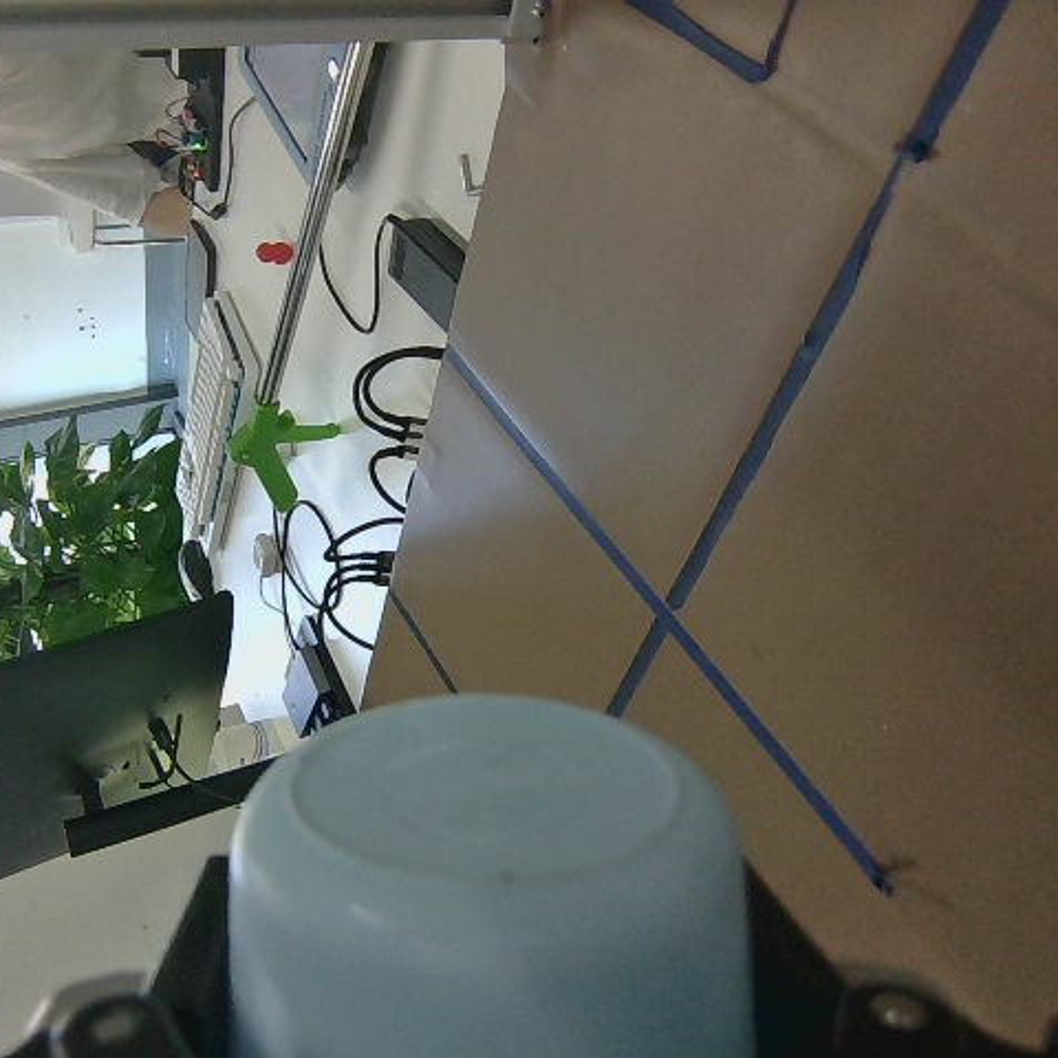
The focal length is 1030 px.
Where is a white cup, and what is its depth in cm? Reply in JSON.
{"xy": [474, 871], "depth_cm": 10.4}
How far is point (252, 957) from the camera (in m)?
0.111
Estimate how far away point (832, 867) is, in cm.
47.4
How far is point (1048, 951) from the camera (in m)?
0.385
